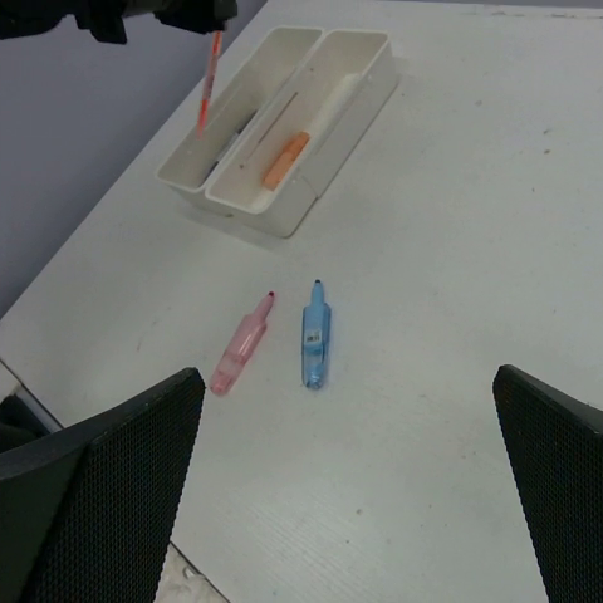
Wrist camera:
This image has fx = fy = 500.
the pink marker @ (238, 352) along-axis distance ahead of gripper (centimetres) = 19.6
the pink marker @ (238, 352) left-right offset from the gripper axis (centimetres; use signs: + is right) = -11.2
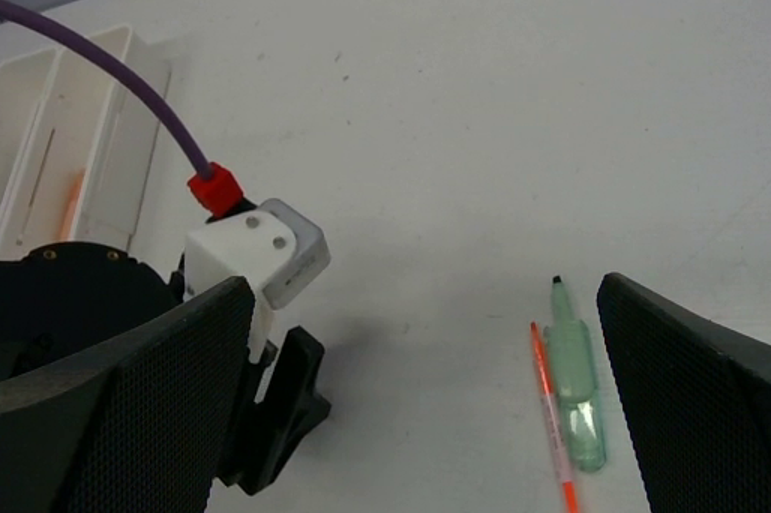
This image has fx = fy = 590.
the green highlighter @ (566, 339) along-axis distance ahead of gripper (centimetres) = 8.2
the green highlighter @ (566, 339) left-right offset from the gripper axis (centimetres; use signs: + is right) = +8.2
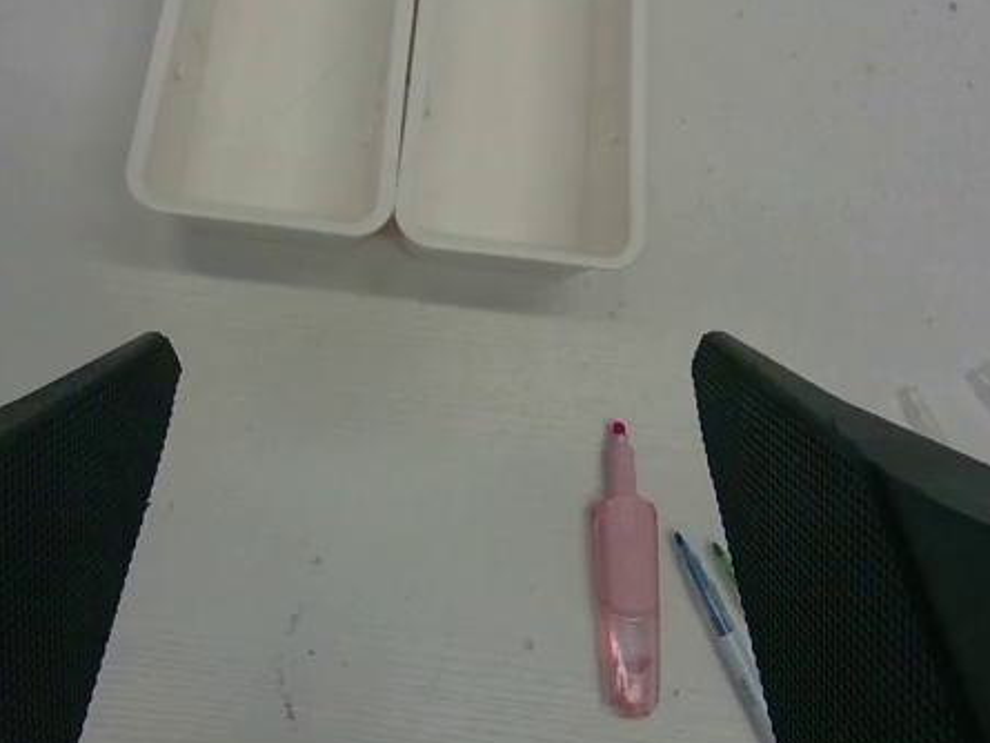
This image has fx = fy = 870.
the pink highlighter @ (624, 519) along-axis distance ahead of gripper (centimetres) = 7.4
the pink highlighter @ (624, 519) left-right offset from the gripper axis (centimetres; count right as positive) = +7.2
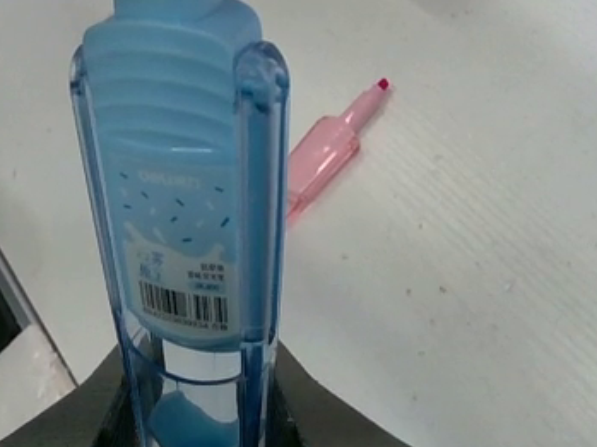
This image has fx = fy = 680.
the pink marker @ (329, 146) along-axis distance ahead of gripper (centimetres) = 18.1
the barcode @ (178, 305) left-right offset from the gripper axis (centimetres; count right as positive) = -0.3
